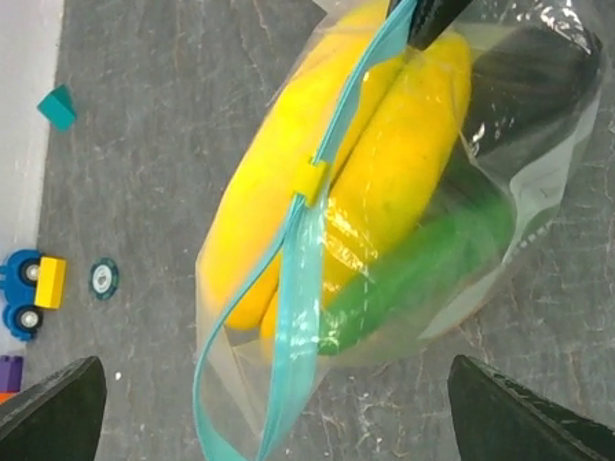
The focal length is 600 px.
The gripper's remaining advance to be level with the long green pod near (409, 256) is 6 cm.
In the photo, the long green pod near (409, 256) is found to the right of the gripper.
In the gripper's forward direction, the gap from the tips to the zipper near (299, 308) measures 3 cm.
